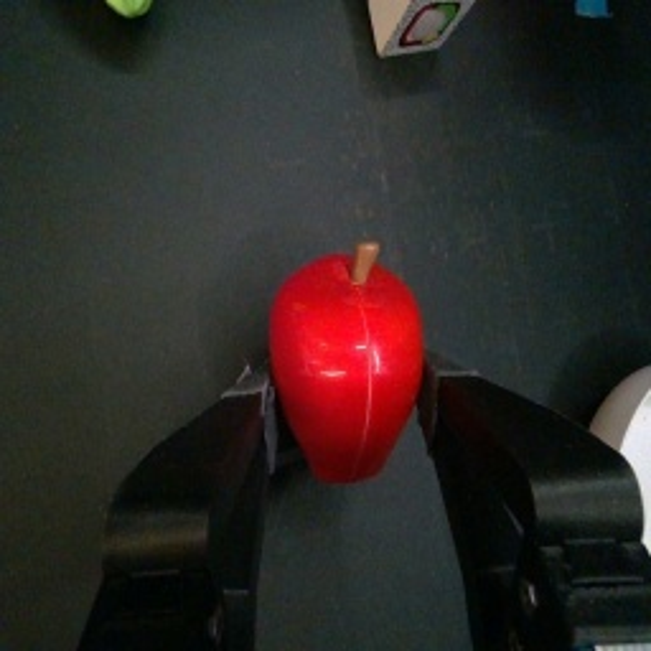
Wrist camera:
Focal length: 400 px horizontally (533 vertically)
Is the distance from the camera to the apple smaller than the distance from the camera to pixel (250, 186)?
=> Yes
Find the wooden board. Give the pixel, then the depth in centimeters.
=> I don't see the wooden board anywhere in the frame.
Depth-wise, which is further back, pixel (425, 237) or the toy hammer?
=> I'd need a view that shows the toy hammer, and this one doesn't.
